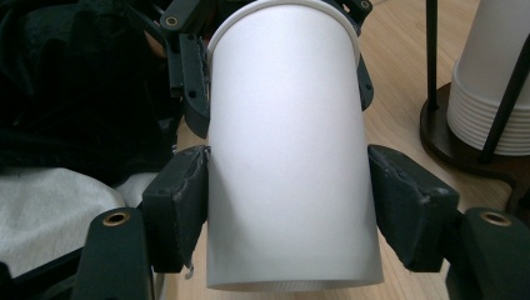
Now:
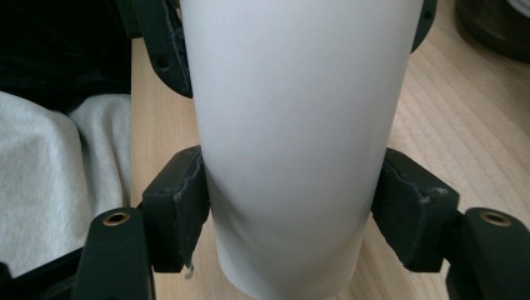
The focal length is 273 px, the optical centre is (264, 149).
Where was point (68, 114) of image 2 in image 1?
[115, 188]
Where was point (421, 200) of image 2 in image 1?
on the gripper
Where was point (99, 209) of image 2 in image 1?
hidden
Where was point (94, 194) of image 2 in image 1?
hidden
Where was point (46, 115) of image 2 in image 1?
[107, 190]
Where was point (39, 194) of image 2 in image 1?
hidden
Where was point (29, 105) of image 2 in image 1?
[95, 182]
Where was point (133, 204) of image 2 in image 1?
hidden
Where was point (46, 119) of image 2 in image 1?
[107, 193]
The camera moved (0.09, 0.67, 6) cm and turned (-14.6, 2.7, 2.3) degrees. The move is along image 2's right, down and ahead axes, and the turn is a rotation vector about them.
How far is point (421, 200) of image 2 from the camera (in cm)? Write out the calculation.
Same point in image 1: it moves with the camera, so can't triangulate
Depth ~ 6.5 cm
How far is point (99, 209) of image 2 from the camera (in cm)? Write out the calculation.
Same point in image 1: hidden, so can't triangulate
Depth ~ 19.3 cm
